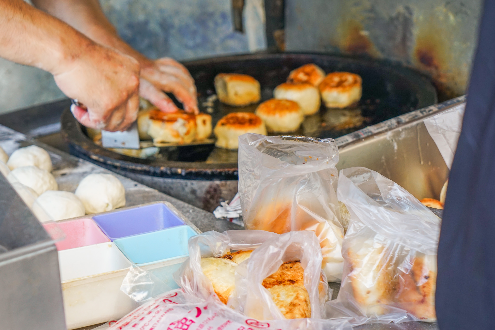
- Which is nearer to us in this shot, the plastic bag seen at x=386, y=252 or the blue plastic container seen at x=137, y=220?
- The plastic bag
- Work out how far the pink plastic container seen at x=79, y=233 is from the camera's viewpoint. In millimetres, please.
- 977 mm
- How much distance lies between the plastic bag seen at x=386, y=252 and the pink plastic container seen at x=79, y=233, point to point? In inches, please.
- 17.3 in
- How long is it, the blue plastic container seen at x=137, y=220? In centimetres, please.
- 12.3 cm
